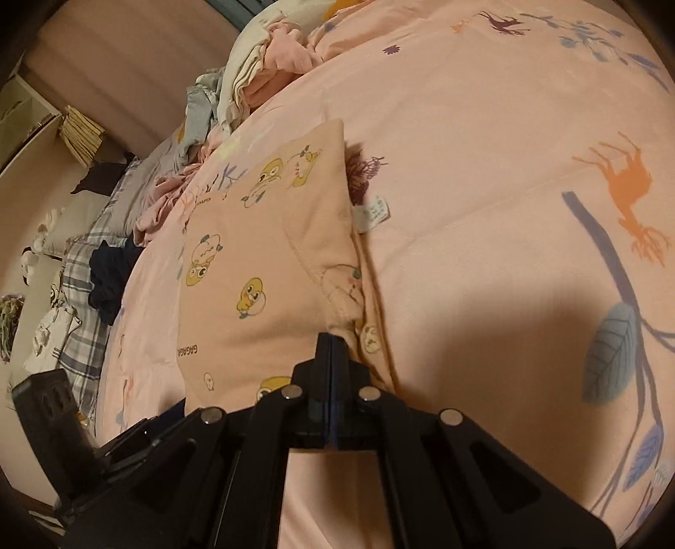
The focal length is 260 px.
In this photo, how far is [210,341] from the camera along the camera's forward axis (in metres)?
0.152

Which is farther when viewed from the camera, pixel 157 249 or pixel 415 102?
pixel 157 249

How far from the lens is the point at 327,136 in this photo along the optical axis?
6.49 inches

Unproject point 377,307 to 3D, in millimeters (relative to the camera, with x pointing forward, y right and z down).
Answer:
(117, 18, 15)

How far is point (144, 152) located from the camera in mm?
1164

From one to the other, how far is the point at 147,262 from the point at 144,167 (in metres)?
0.703

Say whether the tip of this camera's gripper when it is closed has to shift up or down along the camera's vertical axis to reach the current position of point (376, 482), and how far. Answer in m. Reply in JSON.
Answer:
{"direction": "down", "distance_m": 0.050}

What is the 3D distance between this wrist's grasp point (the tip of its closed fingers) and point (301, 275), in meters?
0.042

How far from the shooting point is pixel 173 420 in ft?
0.503

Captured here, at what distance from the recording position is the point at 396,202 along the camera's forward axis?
14.2 cm

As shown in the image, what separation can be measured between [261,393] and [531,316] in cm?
13.4

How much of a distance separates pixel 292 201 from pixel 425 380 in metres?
0.125

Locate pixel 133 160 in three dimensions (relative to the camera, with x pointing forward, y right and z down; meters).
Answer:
(1.021, -1.168, -0.656)

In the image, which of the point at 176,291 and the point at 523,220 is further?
the point at 176,291

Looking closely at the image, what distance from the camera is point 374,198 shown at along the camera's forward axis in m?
0.153

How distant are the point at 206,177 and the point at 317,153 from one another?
403mm

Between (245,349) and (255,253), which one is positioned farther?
(255,253)

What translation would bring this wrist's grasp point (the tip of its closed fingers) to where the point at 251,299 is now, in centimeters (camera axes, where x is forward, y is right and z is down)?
(1.7, -5.2, -2.2)

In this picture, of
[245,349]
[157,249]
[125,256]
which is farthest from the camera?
[125,256]

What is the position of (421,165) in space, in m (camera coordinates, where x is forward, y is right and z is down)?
(0.144, 0.051, -0.068)

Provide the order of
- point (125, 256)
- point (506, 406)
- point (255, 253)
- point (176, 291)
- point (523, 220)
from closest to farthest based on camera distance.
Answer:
point (506, 406), point (523, 220), point (255, 253), point (176, 291), point (125, 256)

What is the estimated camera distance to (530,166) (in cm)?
10.1

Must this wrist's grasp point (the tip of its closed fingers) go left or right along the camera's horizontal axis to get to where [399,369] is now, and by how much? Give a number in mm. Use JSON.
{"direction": "right", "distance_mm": 24}

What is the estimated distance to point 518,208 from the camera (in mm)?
98

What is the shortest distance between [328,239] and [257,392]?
0.091 m

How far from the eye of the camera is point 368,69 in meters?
0.273

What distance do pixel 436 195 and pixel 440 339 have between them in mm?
76
